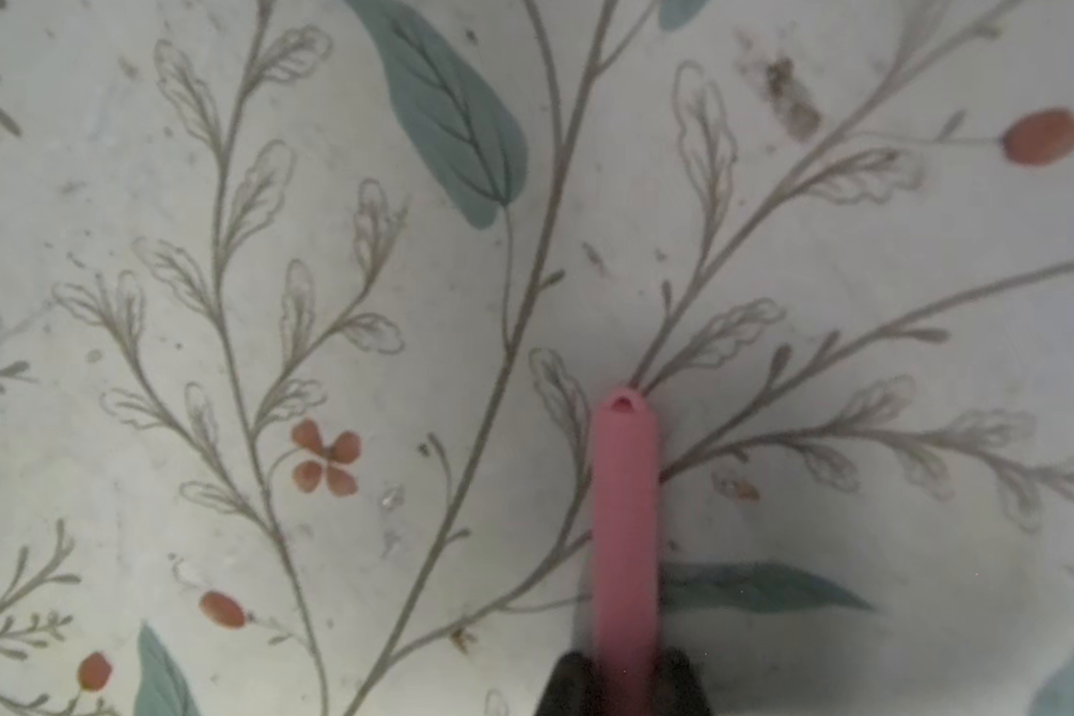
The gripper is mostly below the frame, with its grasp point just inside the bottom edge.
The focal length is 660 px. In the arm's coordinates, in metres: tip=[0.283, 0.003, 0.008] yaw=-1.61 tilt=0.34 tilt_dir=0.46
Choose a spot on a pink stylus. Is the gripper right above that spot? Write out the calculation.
Pink stylus: pixel (623, 510)
Going straight down, the gripper lands at: (634, 683)
Offset right in the picture ≈ -0.001 m
Offset up in the picture ≈ 0.027 m
Picture right, in the arm's axes = (cos(yaw), sin(yaw)) = (cos(-1.61), sin(-1.61)) = (-0.039, -0.999)
Picture up, in the arm's axes = (-sin(yaw), cos(yaw)) = (0.999, -0.039)
Move = offset right × picture right + offset up × picture up = -0.001 × (-0.039, -0.999) + 0.027 × (0.999, -0.039) = (0.027, 0.000) m
Goal = tip + move = (0.283, 0.003) + (0.027, 0.000) = (0.310, 0.003) m
Length of the move = √(0.027² + 0.000²) = 0.027 m
Lined up (within 0.02 m)? 0.027 ≥ 0.02, so no
